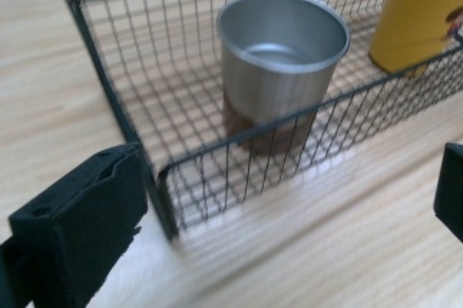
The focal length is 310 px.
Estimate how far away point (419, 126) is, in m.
0.261
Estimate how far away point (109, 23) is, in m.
0.304
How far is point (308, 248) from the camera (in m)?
0.191
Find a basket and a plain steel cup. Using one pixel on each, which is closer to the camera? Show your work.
Basket: pixel (169, 60), depth: about 27.8 cm
Plain steel cup: pixel (283, 32), depth: about 22.5 cm
Compare the depths: 22.5 < 27.8
Closer: plain steel cup
